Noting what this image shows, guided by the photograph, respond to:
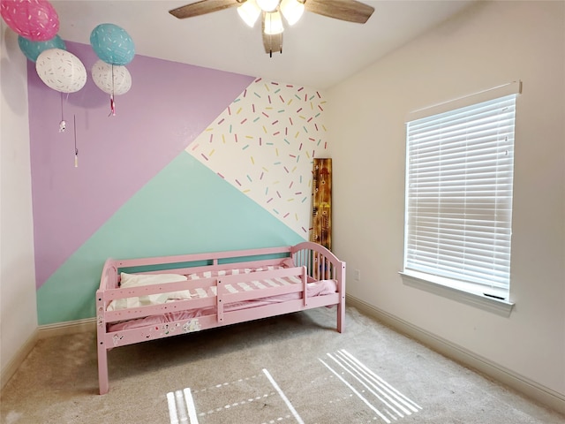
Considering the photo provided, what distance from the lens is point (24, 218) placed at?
2188mm

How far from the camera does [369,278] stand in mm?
2926

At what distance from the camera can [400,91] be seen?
8.22 ft

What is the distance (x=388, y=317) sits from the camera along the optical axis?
2.68 m

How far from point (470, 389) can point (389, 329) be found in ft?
2.68

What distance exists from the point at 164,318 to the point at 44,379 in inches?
32.7

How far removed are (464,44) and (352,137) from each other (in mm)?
1258

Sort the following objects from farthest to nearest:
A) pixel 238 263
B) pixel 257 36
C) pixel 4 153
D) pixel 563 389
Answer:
pixel 238 263 → pixel 257 36 → pixel 4 153 → pixel 563 389

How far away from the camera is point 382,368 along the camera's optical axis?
78.3 inches

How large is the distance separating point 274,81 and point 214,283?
229 cm

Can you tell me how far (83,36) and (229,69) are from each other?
1.22 m

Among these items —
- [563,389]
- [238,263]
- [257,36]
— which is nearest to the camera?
[563,389]

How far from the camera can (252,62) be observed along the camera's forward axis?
2.75 metres

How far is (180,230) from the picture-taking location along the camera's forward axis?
2.83 meters

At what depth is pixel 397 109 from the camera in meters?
2.54

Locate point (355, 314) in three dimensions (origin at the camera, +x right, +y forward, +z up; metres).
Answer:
(0.74, 2.91, -1.04)

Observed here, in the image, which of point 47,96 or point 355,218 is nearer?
point 47,96

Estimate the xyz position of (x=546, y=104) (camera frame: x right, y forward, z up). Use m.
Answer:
(1.51, 1.64, 0.61)

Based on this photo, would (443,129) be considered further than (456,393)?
Yes

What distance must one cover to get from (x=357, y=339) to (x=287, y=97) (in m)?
2.59

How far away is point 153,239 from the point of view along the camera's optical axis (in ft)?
8.96

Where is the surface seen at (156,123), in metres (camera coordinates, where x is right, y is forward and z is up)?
(-1.19, 2.71, 0.84)

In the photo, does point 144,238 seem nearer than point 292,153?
Yes
